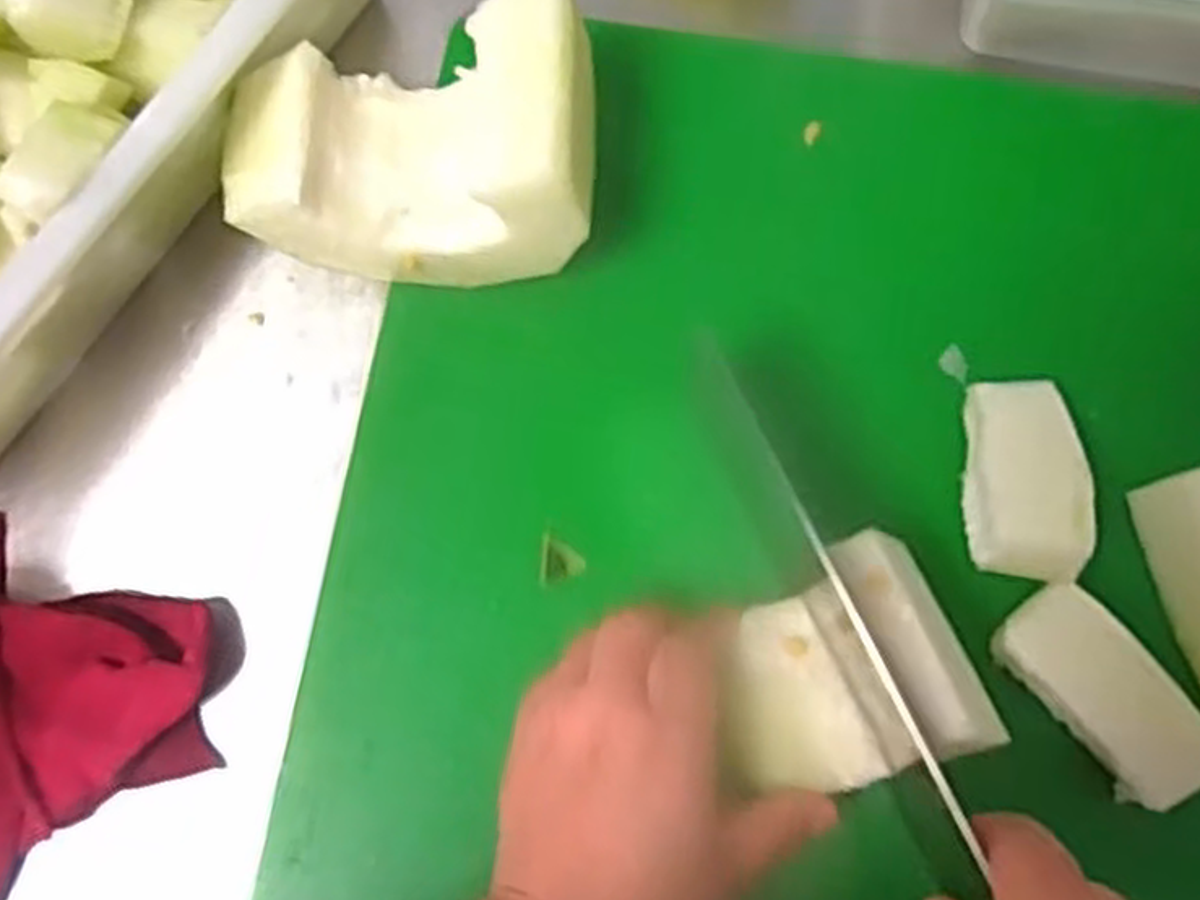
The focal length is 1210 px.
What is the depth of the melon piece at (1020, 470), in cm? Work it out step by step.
Edges: (1030, 380), (1030, 581)
Real span ≈ 7.6 cm
Apparent span = 581 − 380 = 201 px
Depth = focal length × real span ÷ apparent span = 1210 × 7.6 ÷ 201 = 45.8 cm
